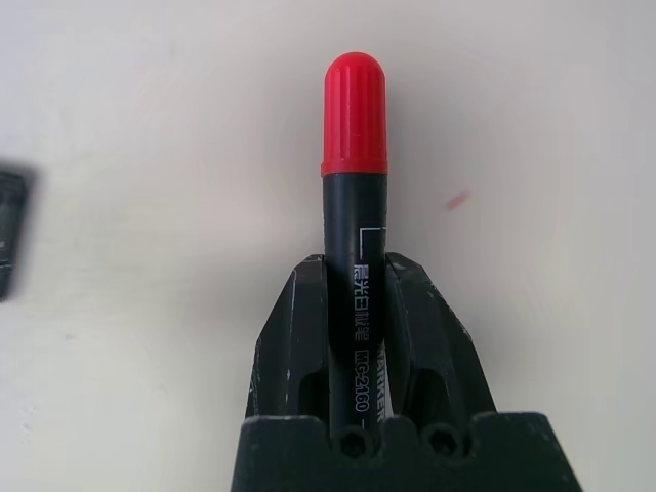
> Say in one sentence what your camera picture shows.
A black marker with a red cap is held upright in the image between the dark jaws of my gripper, above a pale surface.
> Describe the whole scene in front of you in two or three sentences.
My dark gripper jaws hold a black marker with a ribbed red cap and pale printed lettering on its barrel. Behind it is a plain whitish surface with a small reddish mark to the right of the marker. A blurry black object is partly visible at the left edge.
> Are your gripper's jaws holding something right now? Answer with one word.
Yes
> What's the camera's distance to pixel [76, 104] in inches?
The depth is 5.2 in.
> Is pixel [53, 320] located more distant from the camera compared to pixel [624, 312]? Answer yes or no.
No.
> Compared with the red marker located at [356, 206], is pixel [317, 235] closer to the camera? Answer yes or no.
No.
